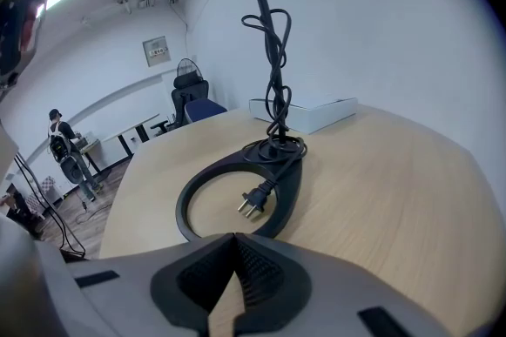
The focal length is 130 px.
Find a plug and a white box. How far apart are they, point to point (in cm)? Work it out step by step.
Plug: at (257, 197), depth ≈ 13.9 cm
White box: at (309, 115), depth ≈ 25.7 cm
Gap across the image ≈ 20.2 cm
Depth gap = 25.7 - 13.9 = 11.8 cm
Distance = √(gap across the image² + depth gap²) = √(20.2² + 11.8²) = 23.4 cm
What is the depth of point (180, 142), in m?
0.389
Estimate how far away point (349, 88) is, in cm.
49.5
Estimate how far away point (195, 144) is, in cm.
35.0
